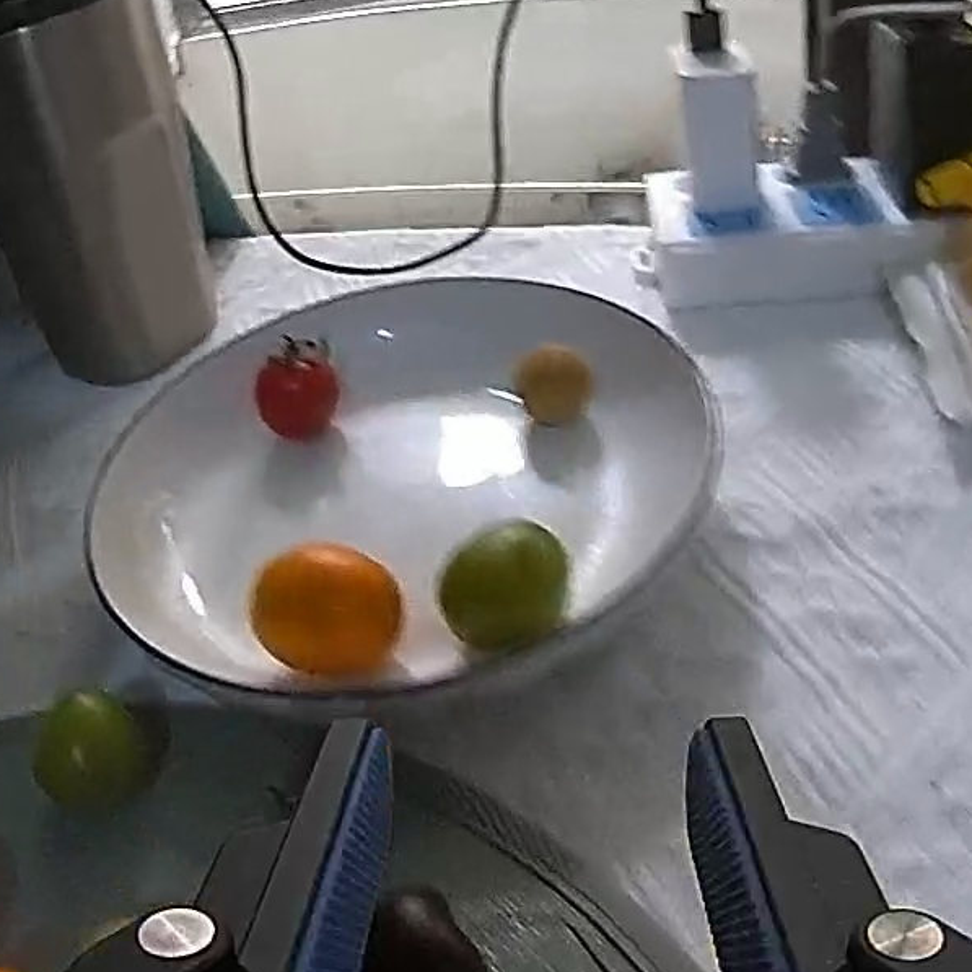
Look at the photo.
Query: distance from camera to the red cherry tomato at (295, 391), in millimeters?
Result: ~305 mm
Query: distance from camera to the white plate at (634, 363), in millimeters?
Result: ~301 mm
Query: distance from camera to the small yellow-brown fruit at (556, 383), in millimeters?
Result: ~297 mm
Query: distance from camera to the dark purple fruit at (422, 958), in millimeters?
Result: ~163 mm
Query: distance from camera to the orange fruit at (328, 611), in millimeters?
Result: ~225 mm
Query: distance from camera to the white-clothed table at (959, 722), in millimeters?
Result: ~212 mm
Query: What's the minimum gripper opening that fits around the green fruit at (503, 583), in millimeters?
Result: ~33 mm
